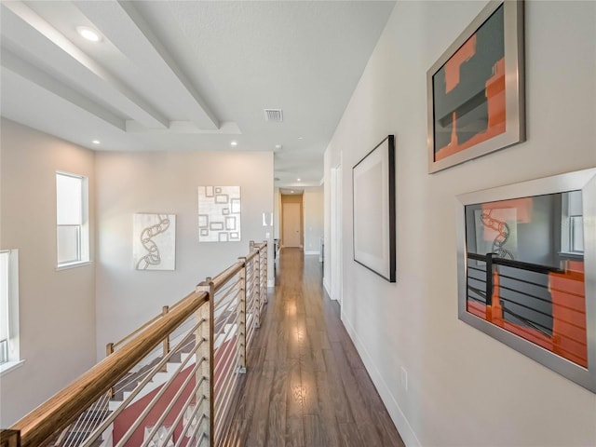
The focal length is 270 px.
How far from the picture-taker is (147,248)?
5199mm

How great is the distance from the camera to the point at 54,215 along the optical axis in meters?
4.26

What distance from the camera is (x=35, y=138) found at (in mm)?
3916

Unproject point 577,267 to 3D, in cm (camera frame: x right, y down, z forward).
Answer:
(65, 10, 62)

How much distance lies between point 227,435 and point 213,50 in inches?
107

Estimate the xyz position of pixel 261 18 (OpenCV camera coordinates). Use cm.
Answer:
(-25, -138, 179)

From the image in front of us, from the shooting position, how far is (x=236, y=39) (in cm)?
200

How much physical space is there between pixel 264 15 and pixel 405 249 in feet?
5.78

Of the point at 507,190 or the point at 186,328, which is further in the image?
the point at 186,328

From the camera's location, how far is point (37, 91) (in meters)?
2.72

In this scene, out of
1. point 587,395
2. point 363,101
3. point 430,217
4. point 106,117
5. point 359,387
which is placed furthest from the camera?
point 106,117

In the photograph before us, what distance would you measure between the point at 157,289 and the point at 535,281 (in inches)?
225

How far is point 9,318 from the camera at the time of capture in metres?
3.59

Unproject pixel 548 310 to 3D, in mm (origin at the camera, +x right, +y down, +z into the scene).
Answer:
(661, 230, 704)

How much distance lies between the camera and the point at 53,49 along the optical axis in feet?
6.73

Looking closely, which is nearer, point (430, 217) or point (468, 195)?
point (468, 195)

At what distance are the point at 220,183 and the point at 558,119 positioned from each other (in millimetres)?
5135

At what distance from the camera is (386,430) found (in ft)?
5.37

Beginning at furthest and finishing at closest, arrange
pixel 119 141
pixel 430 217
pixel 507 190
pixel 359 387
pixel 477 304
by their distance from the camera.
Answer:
pixel 119 141
pixel 359 387
pixel 430 217
pixel 477 304
pixel 507 190

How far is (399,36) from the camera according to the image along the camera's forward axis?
1653 millimetres

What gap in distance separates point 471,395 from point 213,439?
1.24m

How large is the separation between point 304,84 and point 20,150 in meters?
4.08
